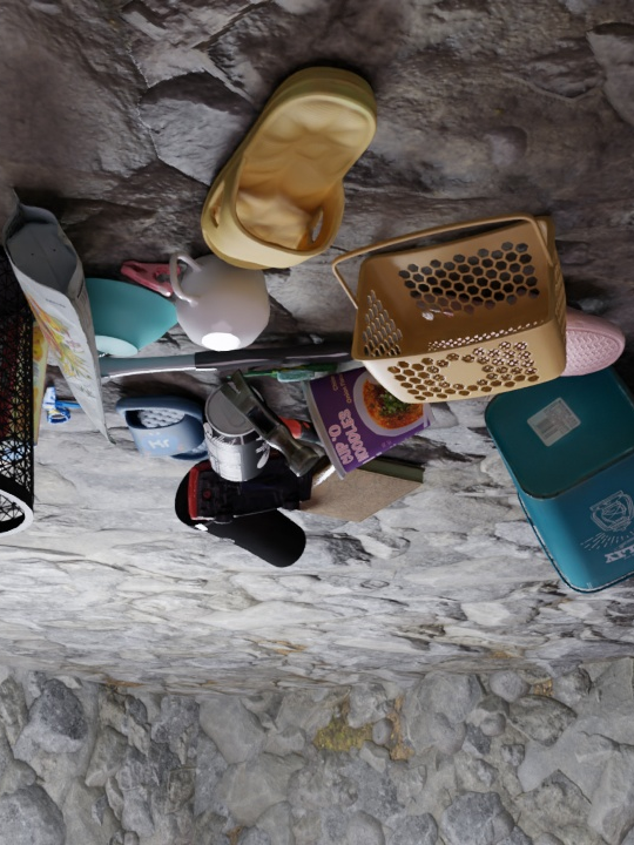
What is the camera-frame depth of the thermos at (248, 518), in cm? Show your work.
Opposite edges: (175, 499), (303, 499)
Actual size parallel to the image plane ≈ 18.7 cm
Apparent size = 303 − 175 = 128 px
Focal length ≈ 1080 px
Depth = focal length × actual size / apparent size = 1080 × 18.7 / 128 = 157.8 cm
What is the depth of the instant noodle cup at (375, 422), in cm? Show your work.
Opposite edges: (326, 454), (422, 404)
Actual size parallel to the image plane ≈ 12.0 cm
Apparent size = √((422 − 326)² + (454 − 404)²) = 108 px
Depth = focal length × actual size / apparent size = 1080 × 12.0 / 108 = 120.0 cm
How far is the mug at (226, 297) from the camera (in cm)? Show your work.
Opposite edges: (174, 303), (270, 303)
Actual size parallel to the image plane ≈ 9.1 cm
Apparent size = 270 − 174 = 96 px
Depth = focal length × actual size / apparent size = 1080 × 9.1 / 96 = 102.4 cm
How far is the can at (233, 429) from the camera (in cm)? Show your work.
Opposite edges: (206, 399), (259, 473)
Actual size parallel to the image plane ≈ 11.3 cm
Apparent size = √((259 − 206)² + (473 − 399)²) = 91 px
Depth = focal length × actual size / apparent size = 1080 × 11.3 / 91 = 134.1 cm
